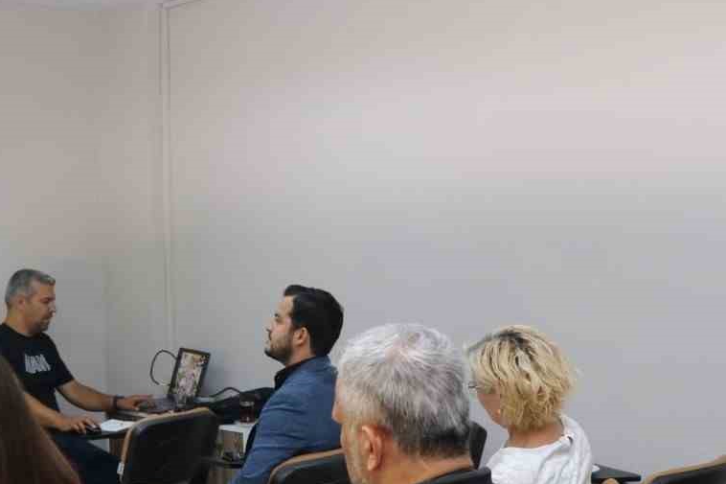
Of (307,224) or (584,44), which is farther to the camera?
(307,224)

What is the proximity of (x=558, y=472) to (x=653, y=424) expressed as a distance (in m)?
1.18

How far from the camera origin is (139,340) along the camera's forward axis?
6342mm

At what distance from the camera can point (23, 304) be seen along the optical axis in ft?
18.5

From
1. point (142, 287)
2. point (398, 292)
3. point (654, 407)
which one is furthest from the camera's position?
point (142, 287)

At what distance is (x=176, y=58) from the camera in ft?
20.3

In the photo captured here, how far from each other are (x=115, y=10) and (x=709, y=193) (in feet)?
11.6

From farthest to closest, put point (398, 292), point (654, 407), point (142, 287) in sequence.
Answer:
1. point (142, 287)
2. point (398, 292)
3. point (654, 407)

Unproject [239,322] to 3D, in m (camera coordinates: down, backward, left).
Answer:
(0.39, -5.85, 0.59)

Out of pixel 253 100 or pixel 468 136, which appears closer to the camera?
pixel 468 136

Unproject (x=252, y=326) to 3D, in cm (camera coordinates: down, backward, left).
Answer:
(40, -578, 53)

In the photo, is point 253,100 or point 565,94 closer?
point 565,94

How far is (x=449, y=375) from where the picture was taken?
187 centimetres

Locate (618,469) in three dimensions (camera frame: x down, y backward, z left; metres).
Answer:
(0.81, -4.34, -0.90)

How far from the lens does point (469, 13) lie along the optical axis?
15.9 feet

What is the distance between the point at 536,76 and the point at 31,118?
2852mm

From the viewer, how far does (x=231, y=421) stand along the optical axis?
17.6 ft

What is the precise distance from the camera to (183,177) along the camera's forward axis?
6148mm

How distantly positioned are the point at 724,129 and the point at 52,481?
2485mm

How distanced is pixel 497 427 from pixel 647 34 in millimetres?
1586

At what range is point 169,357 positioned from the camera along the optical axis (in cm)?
619

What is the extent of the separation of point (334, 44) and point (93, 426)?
2.00 metres

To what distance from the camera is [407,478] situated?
185 centimetres
